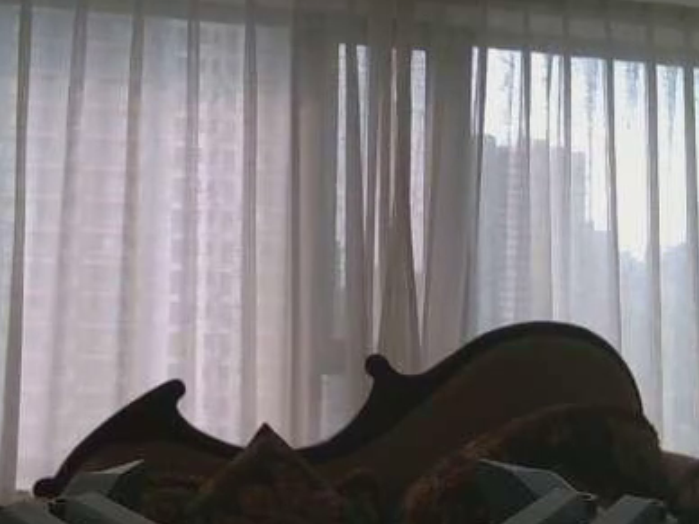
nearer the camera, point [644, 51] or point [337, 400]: point [337, 400]
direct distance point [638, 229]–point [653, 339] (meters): 0.4
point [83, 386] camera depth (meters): 2.3
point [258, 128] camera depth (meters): 2.5
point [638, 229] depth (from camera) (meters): 2.9
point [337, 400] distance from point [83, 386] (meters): 0.9
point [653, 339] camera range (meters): 2.8
